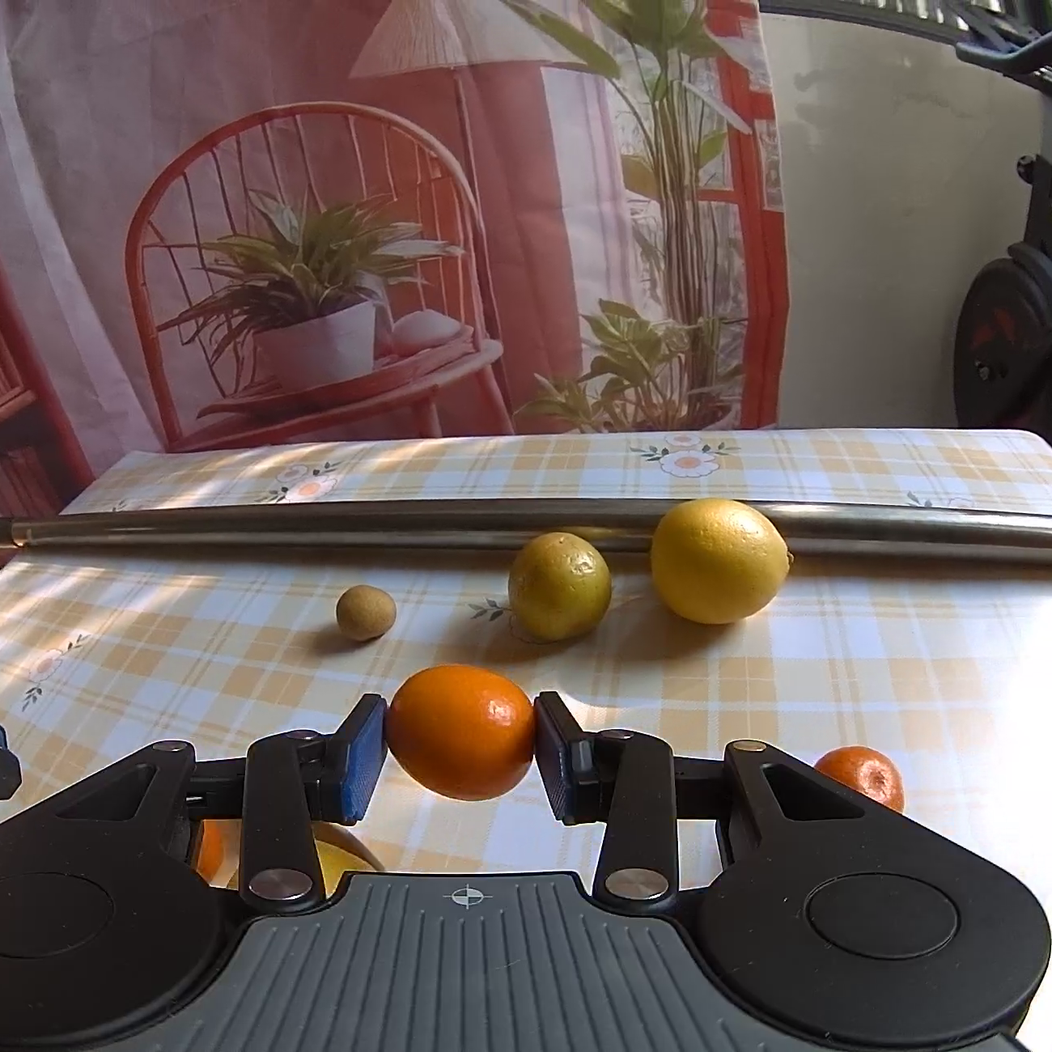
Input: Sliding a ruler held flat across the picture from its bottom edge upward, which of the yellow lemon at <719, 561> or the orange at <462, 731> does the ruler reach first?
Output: the orange
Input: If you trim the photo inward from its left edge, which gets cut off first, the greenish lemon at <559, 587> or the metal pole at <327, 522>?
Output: the metal pole
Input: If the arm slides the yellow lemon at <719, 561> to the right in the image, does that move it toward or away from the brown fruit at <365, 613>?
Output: away from
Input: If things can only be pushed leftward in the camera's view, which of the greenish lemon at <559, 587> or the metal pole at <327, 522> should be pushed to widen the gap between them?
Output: the metal pole
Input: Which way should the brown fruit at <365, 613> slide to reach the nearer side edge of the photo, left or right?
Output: left
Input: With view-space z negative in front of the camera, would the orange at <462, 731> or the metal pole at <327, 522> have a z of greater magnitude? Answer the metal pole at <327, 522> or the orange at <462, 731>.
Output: the metal pole
